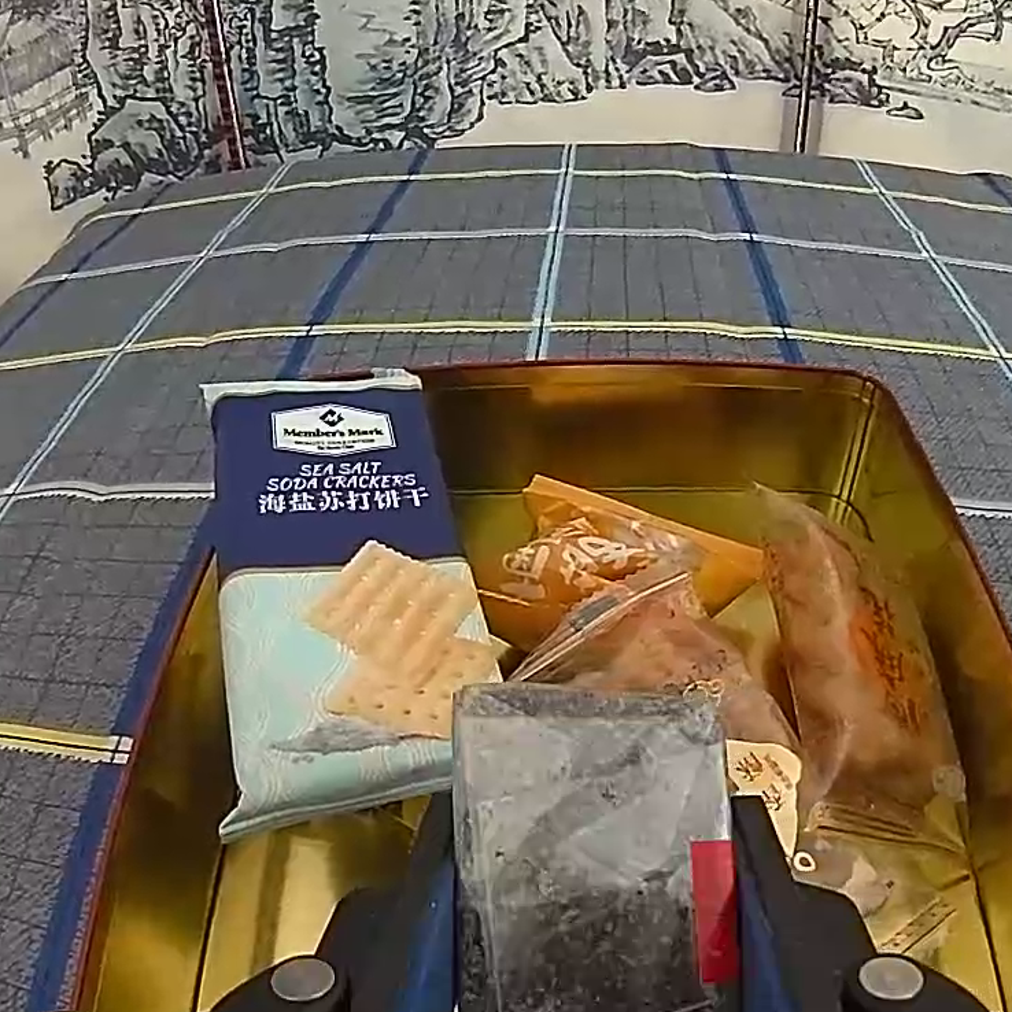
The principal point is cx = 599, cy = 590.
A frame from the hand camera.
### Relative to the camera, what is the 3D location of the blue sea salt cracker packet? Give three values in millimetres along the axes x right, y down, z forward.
(-50, 2, 163)

